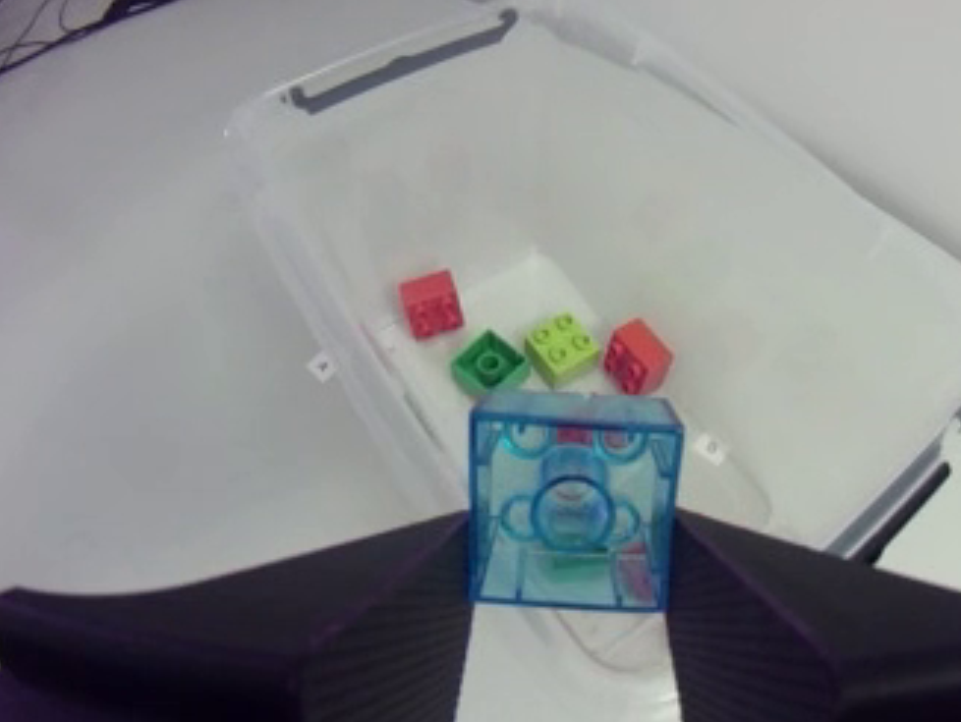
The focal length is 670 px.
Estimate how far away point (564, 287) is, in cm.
42.4
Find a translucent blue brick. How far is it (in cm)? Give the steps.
Position in the image: (576, 508)
Opposite edges: (471, 496), (677, 507)
Span in the image = sqrt((677 - 471)^2 + (507 - 496)^2) = 206 px
Real span ≈ 3.1 cm
Distance = focal length * real span / span in the image = 670 * 3.1 / 206 = 10.1 cm
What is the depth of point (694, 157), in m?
0.28
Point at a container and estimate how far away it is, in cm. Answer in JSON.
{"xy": [414, 54], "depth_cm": 29.0}
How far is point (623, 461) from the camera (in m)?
0.10
